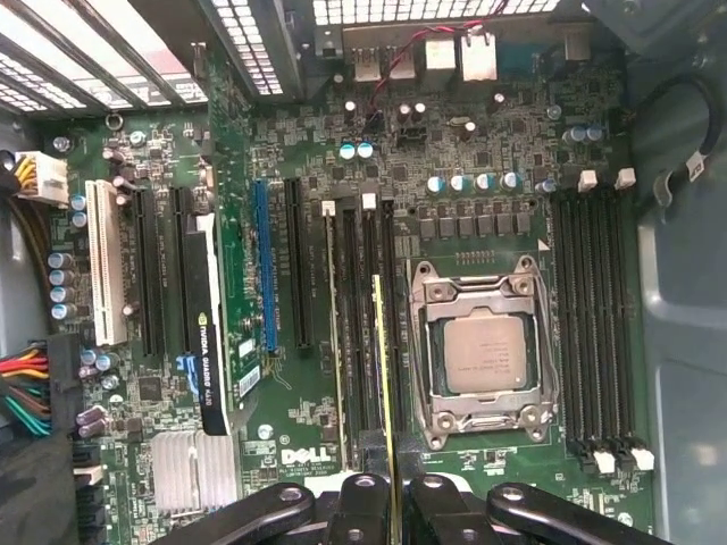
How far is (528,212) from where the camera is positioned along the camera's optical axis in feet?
0.807

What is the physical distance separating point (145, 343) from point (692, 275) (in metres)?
0.276

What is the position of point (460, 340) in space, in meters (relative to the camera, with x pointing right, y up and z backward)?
(0.053, -0.032, -0.240)

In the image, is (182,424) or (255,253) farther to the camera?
(182,424)

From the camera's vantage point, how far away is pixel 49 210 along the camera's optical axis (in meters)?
0.240

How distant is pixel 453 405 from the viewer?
0.241 metres

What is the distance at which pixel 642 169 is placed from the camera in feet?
0.786

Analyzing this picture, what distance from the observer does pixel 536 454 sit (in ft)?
0.809

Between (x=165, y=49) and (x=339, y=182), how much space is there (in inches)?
3.98

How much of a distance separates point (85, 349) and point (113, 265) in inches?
1.89

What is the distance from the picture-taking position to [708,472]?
21.0 cm

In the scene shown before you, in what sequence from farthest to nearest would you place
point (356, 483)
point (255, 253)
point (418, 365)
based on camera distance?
point (418, 365) > point (255, 253) > point (356, 483)

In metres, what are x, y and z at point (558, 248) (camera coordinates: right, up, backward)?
(0.108, 0.017, -0.245)

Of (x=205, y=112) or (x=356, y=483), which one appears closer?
(x=356, y=483)

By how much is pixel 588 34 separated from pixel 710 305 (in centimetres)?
14.4

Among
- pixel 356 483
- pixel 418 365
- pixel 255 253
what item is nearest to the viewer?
pixel 356 483

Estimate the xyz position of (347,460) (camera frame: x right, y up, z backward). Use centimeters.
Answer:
(-0.8, -9.8, -24.3)

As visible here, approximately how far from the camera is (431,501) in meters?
0.105

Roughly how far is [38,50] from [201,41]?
0.218 feet

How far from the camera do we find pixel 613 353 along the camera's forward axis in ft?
0.809

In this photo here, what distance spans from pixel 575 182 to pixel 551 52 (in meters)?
0.069

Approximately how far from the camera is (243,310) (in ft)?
0.648

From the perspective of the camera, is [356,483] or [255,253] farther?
[255,253]
